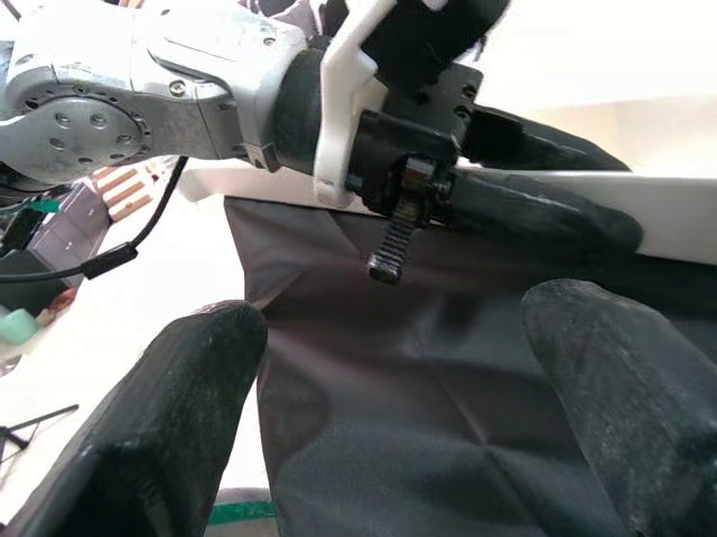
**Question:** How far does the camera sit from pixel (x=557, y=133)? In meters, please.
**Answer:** 0.160 m

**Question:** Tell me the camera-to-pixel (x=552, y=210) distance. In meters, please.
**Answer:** 0.137 m

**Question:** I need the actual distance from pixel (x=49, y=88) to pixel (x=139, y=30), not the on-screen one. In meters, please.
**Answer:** 0.038 m

